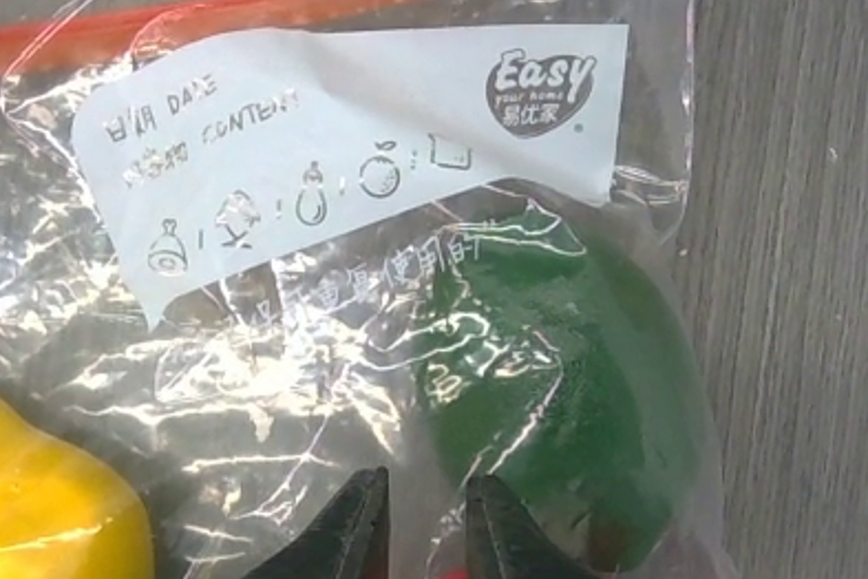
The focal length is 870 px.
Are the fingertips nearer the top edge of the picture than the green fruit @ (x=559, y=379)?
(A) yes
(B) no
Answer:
(B) no
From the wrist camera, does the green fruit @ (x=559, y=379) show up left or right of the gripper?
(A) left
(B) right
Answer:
(B) right
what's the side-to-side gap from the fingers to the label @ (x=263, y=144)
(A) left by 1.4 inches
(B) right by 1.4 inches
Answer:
(A) left by 1.4 inches
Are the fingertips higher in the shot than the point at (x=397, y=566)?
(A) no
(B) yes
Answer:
(B) yes
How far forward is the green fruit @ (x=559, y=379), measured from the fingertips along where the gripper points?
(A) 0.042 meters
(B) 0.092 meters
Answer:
(A) 0.042 meters
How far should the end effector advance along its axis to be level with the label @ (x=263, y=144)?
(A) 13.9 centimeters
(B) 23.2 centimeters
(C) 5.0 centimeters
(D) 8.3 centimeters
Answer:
(D) 8.3 centimeters
